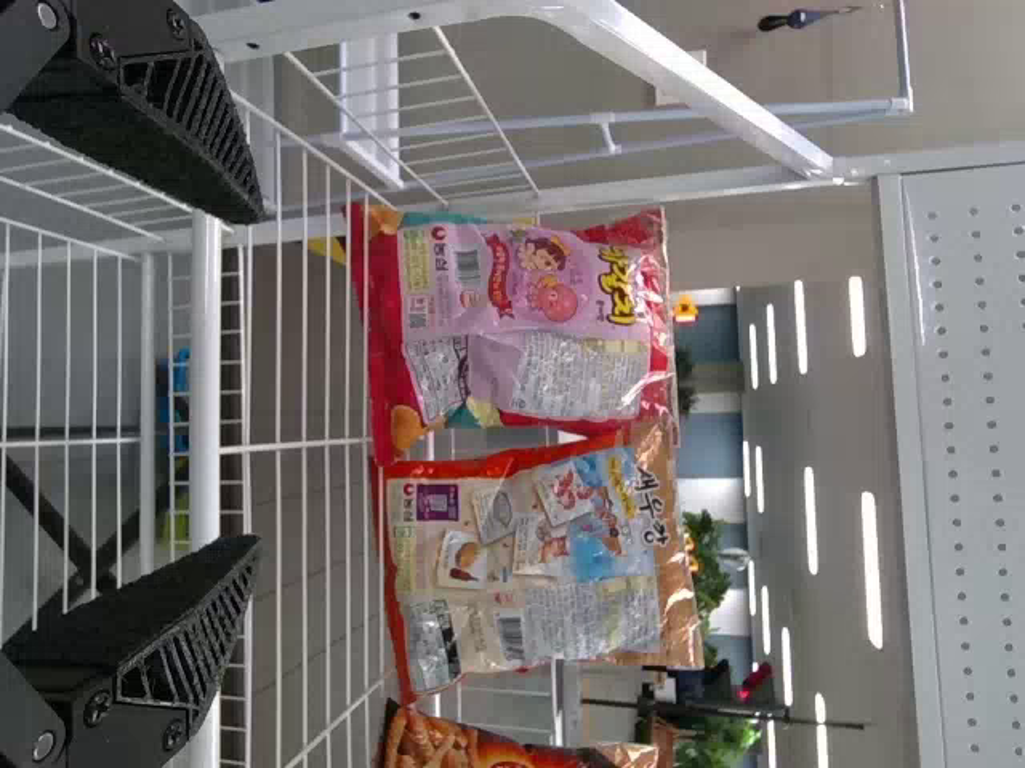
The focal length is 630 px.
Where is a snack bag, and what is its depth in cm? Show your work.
Pixel: (492, 588)
Edges: (387, 587), (683, 542)
Apparent size = √((683 − 387)² + (587 − 542)²) = 299 px
Real size ≈ 19.8 cm
Distance from the camera = focal length × real size ÷ apparent size = 630 × 19.8 ÷ 299 = 41.7 cm
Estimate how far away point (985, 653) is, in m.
0.402
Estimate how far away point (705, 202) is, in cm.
142.4
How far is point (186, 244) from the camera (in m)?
0.556
